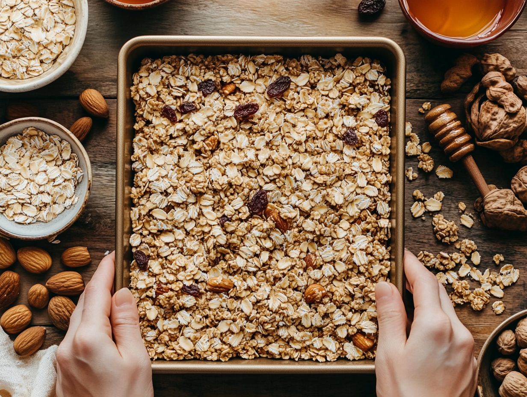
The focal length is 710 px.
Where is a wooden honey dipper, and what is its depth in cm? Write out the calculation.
Pixel: (455, 142)
Opposite edges: (434, 108), (486, 194)
Apparent size = sqrt((486 - 434)**2 + (194 - 108)**2) = 100 px
Actual size ~ 7.1 cm
Depth = focal length * actual size / apparent size = 710 * 7.1 / 100 = 50.4 cm
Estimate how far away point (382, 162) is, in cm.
47.3
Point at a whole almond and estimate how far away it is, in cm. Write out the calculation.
Pixel: (66, 283)
Opposite edges: (45, 283), (84, 283)
Apparent size = 84 - 45 = 39 px
Actual size ~ 2.7 cm
Depth = focal length * actual size / apparent size = 710 * 2.7 / 39 = 49.2 cm
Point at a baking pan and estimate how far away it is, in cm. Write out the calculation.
Pixel: (257, 46)
Opposite edges: (252, 38), (265, 370)
Apparent size = sqrt((265 - 252)**2 + (370 - 38)**2) = 332 px
Actual size ~ 21.8 cm
Depth = focal length * actual size / apparent size = 710 * 21.8 / 332 = 46.6 cm
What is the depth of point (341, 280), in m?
0.48
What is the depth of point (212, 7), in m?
0.51
